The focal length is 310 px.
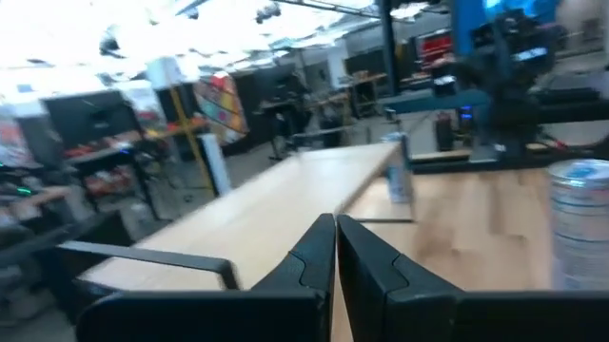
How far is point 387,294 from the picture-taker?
0.057 metres

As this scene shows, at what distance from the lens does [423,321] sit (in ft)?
0.141

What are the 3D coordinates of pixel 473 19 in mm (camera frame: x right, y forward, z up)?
(473, 868, 440)

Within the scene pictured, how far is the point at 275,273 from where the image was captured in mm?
66

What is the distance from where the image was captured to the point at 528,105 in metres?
0.607

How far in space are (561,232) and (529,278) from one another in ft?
0.311

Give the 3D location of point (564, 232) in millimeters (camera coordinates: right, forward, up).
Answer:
(237, 280, -54)

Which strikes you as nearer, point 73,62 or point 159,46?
point 73,62

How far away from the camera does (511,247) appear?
40.7cm

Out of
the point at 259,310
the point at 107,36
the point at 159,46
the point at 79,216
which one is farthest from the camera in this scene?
the point at 159,46

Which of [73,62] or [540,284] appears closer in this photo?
[540,284]

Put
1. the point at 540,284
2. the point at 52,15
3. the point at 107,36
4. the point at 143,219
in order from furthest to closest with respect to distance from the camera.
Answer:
1. the point at 107,36
2. the point at 52,15
3. the point at 143,219
4. the point at 540,284

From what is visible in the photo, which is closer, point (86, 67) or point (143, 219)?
point (143, 219)

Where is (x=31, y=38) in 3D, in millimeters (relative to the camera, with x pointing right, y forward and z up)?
(-3356, 3724, 1655)

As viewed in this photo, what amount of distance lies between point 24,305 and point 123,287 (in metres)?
3.022

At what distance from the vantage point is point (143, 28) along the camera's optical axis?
4.456m

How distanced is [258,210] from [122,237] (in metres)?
2.426

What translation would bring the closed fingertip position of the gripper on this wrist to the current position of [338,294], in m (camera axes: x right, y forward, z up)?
(0.031, 0.297, -0.140)

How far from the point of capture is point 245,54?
5031 mm

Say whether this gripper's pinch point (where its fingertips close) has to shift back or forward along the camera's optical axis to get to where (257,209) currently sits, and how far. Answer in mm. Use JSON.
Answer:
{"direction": "forward", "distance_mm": 248}

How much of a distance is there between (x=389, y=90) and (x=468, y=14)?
41.9 cm

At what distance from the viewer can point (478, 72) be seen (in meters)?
0.509

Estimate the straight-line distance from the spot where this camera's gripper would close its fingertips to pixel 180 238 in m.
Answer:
0.268

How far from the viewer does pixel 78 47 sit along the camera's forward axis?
13.201 feet

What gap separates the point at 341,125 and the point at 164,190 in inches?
106.10

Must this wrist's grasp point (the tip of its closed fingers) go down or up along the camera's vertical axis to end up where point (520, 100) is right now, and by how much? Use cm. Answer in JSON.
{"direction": "up", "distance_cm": 16.5}

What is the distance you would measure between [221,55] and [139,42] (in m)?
1.174
